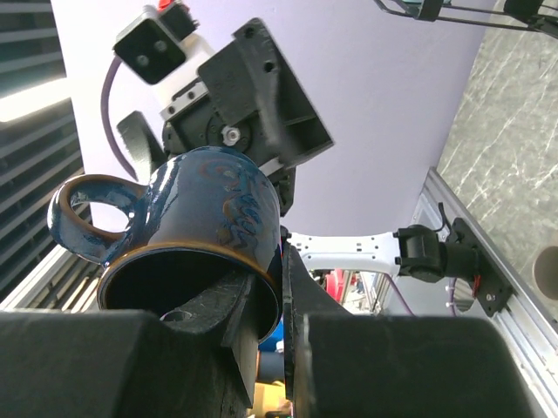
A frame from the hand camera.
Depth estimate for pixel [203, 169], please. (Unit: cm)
13.7 centimetres.
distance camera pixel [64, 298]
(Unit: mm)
3112 millimetres.
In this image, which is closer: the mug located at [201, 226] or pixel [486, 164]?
The mug located at [201, 226].
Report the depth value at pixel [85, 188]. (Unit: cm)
12.1 centimetres.
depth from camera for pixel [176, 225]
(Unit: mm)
111 millimetres.
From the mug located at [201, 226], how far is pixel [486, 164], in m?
0.635 metres.
